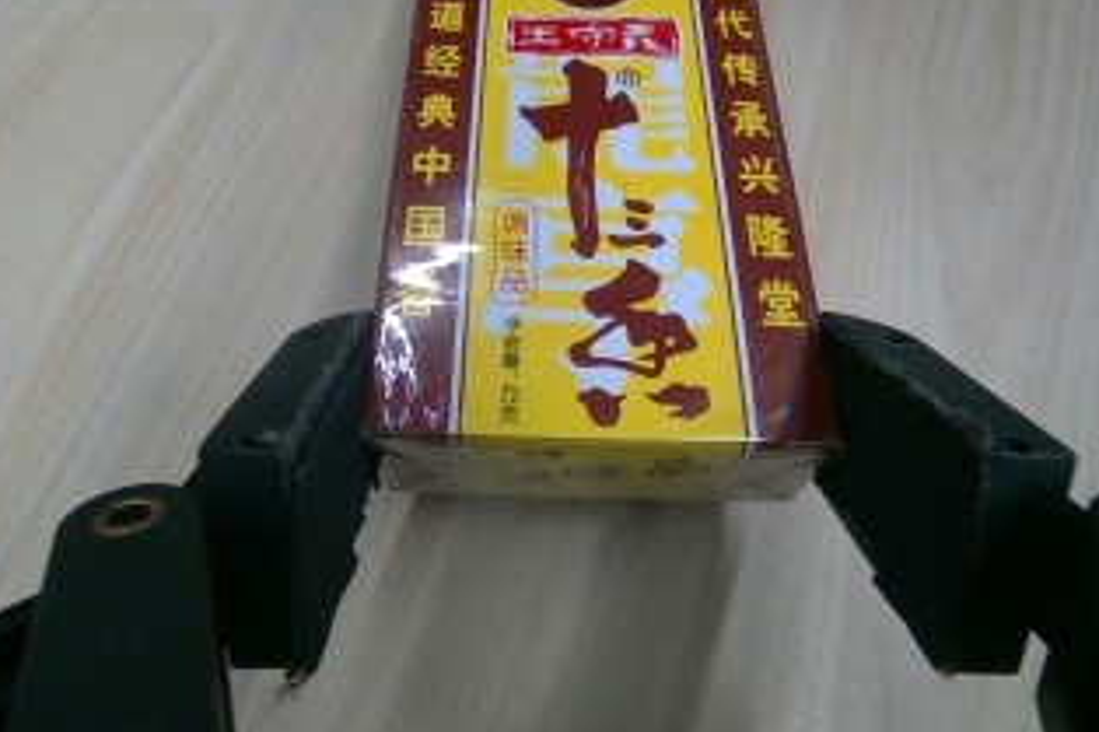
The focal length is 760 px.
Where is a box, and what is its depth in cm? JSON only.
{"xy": [596, 358], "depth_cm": 8.2}
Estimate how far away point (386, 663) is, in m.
0.11
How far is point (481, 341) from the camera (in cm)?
8.2
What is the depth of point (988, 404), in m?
0.07
